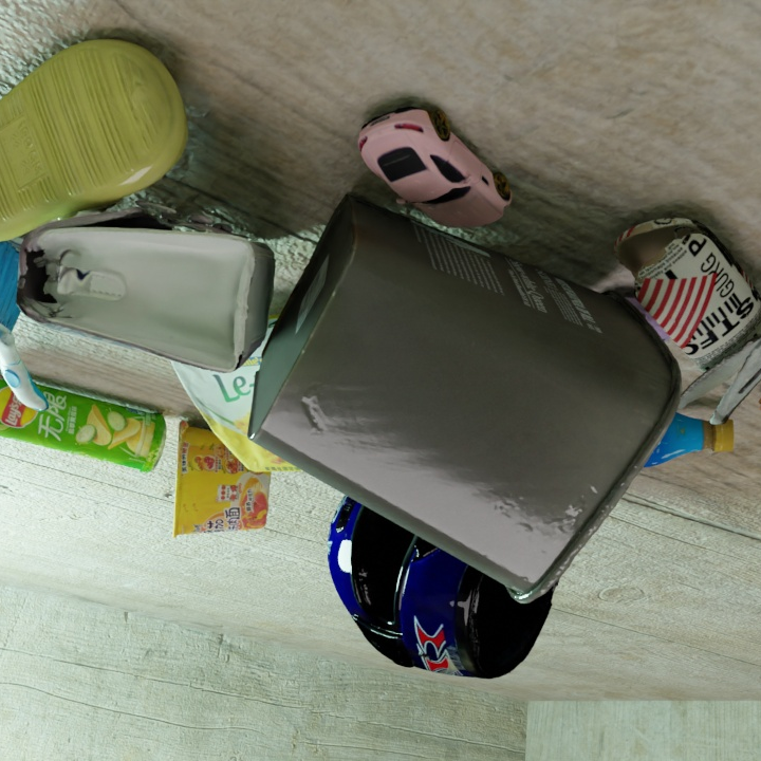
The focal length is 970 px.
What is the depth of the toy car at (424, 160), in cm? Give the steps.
Endpoints: (380, 115), (487, 224)
Real size ~ 9.6 cm
Size in the image = sqrt((487 - 380)**2 + (224 - 115)**2) = 153 px
Depth = focal length * real size / size in the image = 970 * 9.6 / 153 = 60.9 cm
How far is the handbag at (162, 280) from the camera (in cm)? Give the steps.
Endpoints: (21, 245), (267, 316)
Real size ~ 17.4 cm
Size in the image = sqrt((267 - 21)**2 + (316 - 245)**2) = 256 px
Depth = focal length * real size / size in the image = 970 * 17.4 / 256 = 65.9 cm
